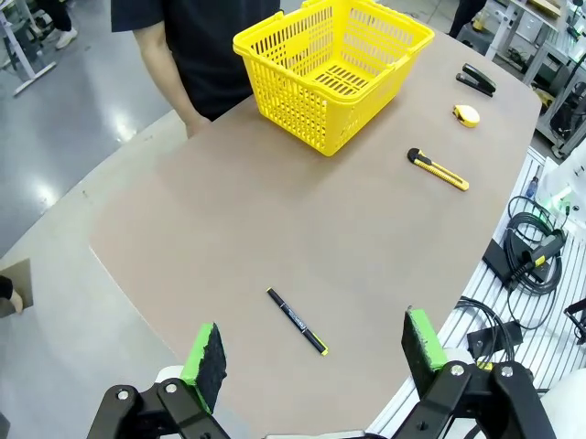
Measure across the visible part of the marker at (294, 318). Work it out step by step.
Real span ~ 13.4 cm
Opposite edges: (267, 290), (327, 353)
Span in pixels = sqrt((327 - 267)**2 + (353 - 290)**2) = 87 px
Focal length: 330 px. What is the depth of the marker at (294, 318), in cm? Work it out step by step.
Distance from the camera = focal length * real span / span in pixels = 330 * 13.4 / 87 = 50.8 cm
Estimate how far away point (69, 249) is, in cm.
145.3
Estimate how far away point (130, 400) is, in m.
0.084
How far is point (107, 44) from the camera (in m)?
2.385
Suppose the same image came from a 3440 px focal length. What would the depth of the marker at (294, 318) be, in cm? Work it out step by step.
Distance from the camera = focal length * real span / span in pixels = 3440 * 13.4 / 87 = 529.8 cm
